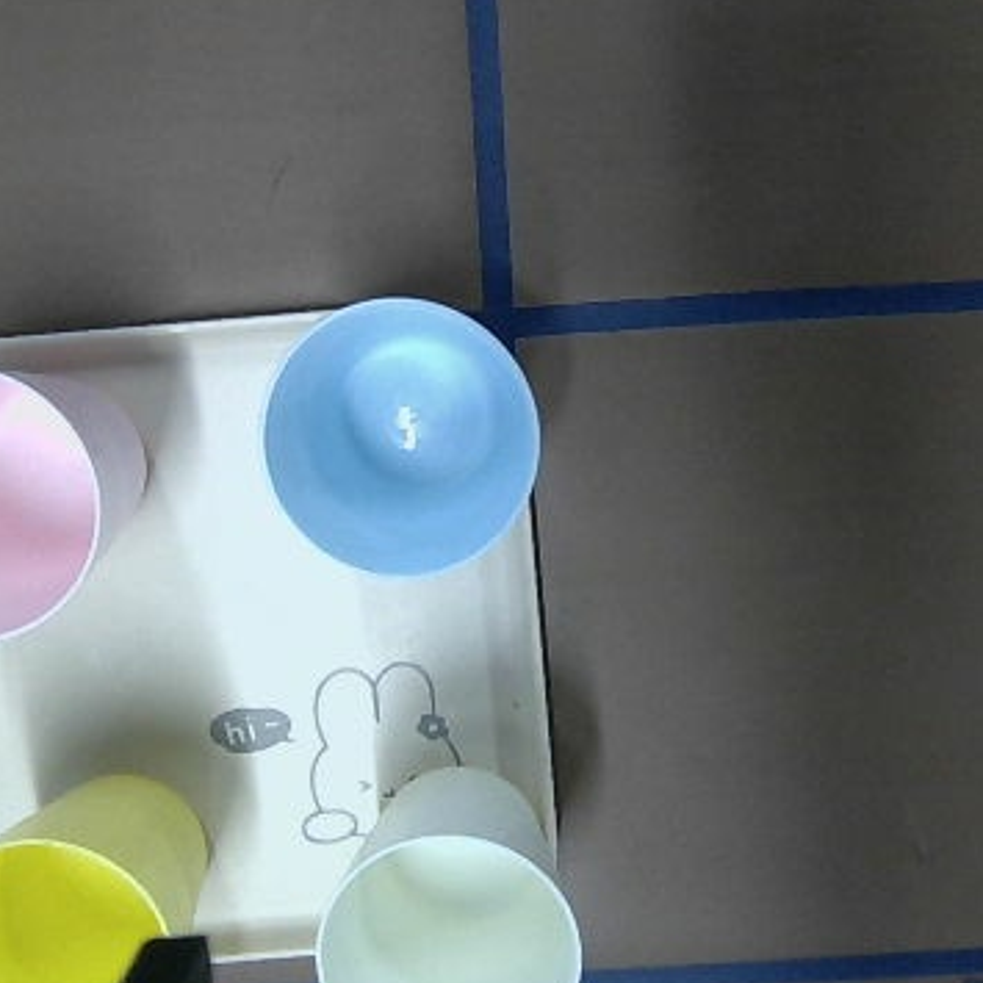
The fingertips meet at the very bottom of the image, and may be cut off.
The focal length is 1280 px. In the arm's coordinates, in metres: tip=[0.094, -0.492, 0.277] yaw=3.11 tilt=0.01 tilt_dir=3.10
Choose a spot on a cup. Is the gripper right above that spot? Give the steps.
Cup: at (449, 951)
Where the gripper would land: (551, 572)
Offset right in the image ≈ -0.037 m
Offset up in the image ≈ -0.123 m
Image right, in the arm's axes = (cos(yaw), sin(yaw)) = (cos(3.11), sin(3.11)) = (-1.000, 0.032)
Image up, in the arm's axes = (-sin(yaw), cos(yaw)) = (-0.032, -1.000)
Move = offset right × image right + offset up × image up = -0.037 × (-1.000, 0.032) + (-0.123) × (-0.032, -1.000) = (0.041, 0.122) m
Goal = tip + move = (0.094, -0.492) + (0.041, 0.122) = (0.135, -0.370) m
Distance to move = √(0.041² + 0.122²) = 0.129 m
Lined up (within 0.02 m)? 0.129 ≥ 0.02, so no
